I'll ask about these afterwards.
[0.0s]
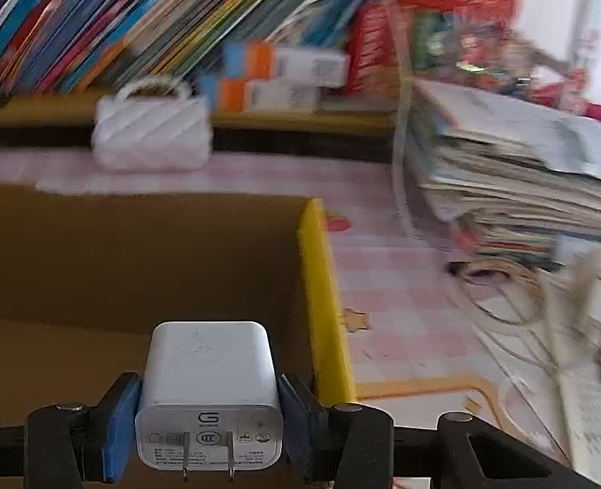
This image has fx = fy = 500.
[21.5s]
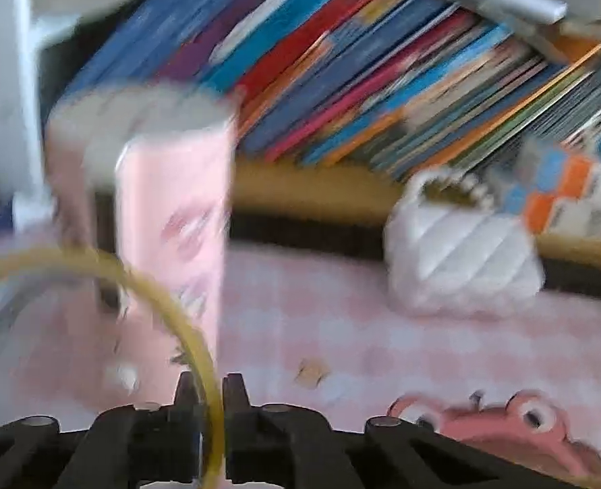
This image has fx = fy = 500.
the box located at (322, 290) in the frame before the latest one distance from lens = 229mm.
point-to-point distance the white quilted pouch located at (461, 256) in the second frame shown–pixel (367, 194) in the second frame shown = 122mm.
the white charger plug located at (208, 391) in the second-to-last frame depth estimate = 117mm.
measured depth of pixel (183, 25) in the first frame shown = 581mm.
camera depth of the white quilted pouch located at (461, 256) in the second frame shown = 370mm.
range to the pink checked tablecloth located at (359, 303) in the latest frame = 385mm.
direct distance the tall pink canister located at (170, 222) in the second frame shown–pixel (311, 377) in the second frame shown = 159mm.
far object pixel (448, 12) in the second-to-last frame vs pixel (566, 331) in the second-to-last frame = Pixel (448, 12) in the second-to-last frame.
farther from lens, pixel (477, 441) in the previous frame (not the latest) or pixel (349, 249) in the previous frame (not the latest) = Pixel (349, 249) in the previous frame (not the latest).
